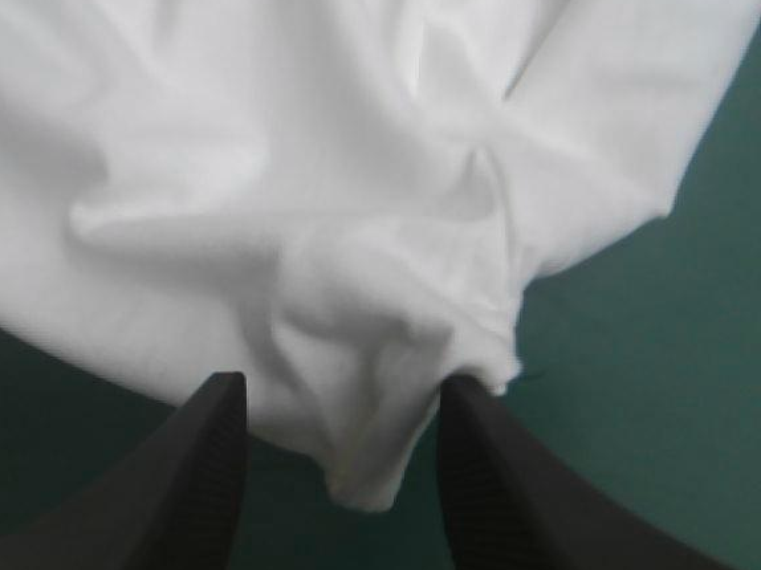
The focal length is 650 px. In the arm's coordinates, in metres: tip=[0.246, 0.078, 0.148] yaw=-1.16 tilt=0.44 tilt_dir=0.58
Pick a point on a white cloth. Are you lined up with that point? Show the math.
White cloth: pixel (546, 94)
Spot straight below the gripper: (357, 377)
Offset right in the picture: about 0.050 m
Offset up in the picture: about 0.079 m
Picture right, in the arm's axes = (cos(yaw), sin(yaw)) = (cos(-1.16), sin(-1.16)) = (0.399, -0.917)
Picture up, in the arm's axes = (-sin(yaw), cos(yaw)) = (0.917, 0.399)
Move = offset right * picture right + offset up * picture up = 0.050 * (0.399, -0.917) + 0.079 * (0.917, 0.399) = (0.092, -0.014) m
Goal = tip + move = (0.246, 0.078) + (0.092, -0.014) = (0.338, 0.064) m
Distance to move = sqrt(0.092^2 + (-0.014)^2) = 0.093 m
Lined up (within 0.02 m)? 0.093 >= 0.02, so no
